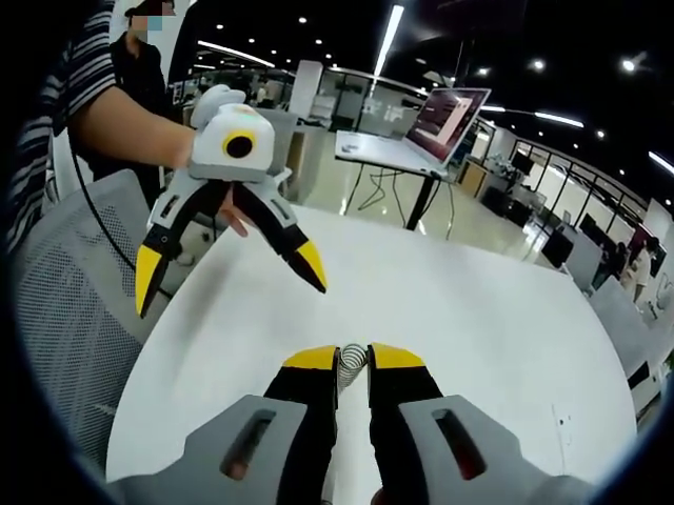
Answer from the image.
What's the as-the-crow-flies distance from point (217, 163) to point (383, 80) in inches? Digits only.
237.0
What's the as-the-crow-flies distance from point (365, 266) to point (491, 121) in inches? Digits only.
254.2
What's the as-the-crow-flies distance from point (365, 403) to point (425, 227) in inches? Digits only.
101.1
